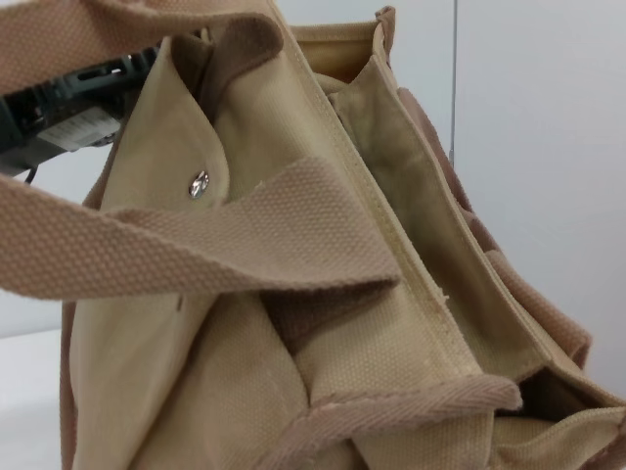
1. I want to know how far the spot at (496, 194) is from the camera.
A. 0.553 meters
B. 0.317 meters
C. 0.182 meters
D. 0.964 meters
A
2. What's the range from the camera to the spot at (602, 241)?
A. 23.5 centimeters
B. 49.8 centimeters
B
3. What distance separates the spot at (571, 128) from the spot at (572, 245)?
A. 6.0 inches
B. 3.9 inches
B
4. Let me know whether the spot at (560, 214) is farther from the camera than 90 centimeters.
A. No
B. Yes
A
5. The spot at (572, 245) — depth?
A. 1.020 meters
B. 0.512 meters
B
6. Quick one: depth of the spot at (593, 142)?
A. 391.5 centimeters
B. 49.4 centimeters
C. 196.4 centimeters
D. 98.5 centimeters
B
